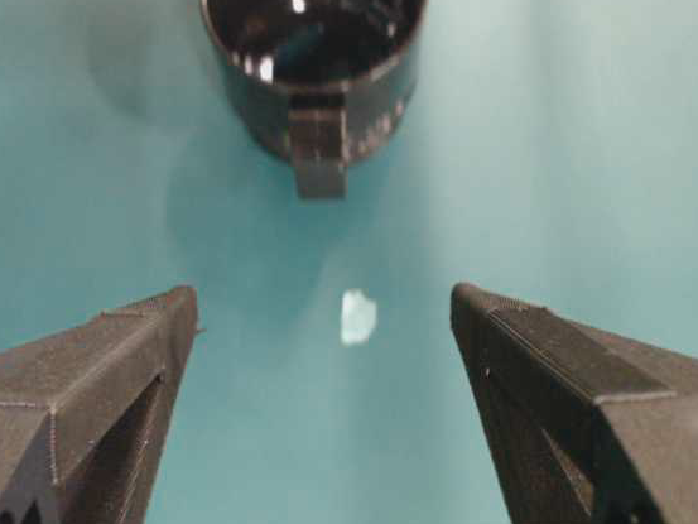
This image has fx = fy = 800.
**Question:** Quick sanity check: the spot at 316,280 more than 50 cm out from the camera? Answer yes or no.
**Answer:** No

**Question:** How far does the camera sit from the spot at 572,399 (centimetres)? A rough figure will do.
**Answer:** 10

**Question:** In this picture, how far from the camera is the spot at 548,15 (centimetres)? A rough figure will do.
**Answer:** 32

